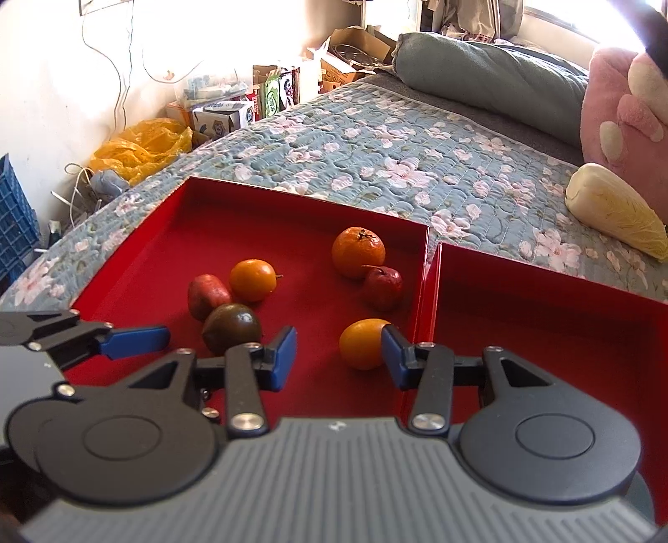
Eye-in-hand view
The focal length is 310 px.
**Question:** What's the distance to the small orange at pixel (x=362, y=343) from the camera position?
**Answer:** approx. 18.3 centimetres

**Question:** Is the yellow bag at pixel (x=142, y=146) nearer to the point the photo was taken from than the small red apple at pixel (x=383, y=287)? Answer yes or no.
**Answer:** no

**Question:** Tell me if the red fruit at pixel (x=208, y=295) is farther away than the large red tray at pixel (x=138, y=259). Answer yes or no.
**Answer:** no

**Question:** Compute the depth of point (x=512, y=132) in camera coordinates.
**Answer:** approx. 49.9 centimetres

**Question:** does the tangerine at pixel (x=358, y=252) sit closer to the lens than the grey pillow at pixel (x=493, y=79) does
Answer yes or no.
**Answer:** yes

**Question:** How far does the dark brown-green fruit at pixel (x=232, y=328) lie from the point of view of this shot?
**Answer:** approx. 16.8 centimetres

